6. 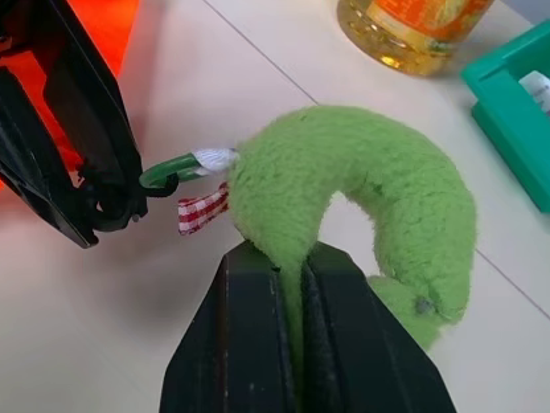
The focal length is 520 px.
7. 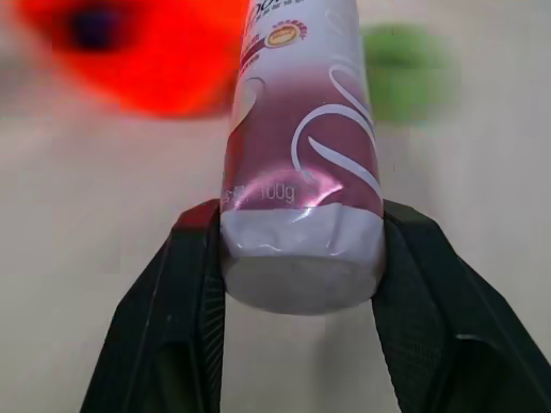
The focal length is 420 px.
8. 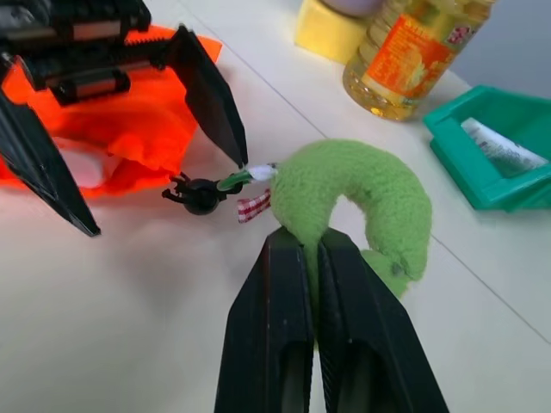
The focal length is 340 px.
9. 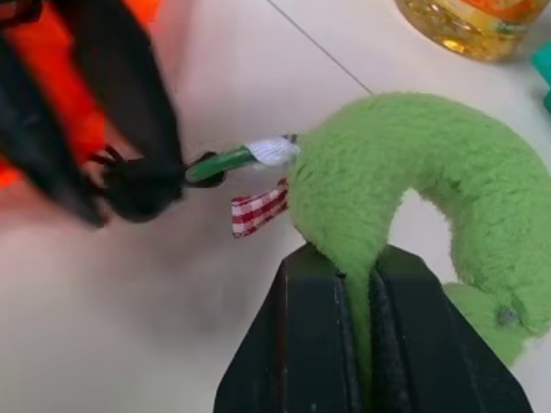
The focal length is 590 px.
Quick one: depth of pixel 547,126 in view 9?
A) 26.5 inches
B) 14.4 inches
B

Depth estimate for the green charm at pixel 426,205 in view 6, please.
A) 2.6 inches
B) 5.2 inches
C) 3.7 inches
C

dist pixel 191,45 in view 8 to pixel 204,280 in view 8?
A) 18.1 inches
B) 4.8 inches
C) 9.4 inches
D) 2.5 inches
B

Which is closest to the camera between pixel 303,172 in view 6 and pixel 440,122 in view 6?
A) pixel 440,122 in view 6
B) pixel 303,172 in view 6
B

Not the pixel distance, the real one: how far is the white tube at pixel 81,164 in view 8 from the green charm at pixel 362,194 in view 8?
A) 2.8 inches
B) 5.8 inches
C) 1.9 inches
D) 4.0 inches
B

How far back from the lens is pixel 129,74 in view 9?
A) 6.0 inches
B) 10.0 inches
A

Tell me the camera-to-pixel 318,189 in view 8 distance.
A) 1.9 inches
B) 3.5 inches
B

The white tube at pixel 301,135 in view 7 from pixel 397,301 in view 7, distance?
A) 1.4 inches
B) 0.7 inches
A

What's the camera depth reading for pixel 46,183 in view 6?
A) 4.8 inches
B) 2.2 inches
A

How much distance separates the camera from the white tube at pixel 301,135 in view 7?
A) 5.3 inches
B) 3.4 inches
B

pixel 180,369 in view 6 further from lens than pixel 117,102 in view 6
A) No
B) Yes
A

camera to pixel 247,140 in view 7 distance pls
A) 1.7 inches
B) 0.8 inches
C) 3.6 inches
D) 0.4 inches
C

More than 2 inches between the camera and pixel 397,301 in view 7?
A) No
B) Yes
B

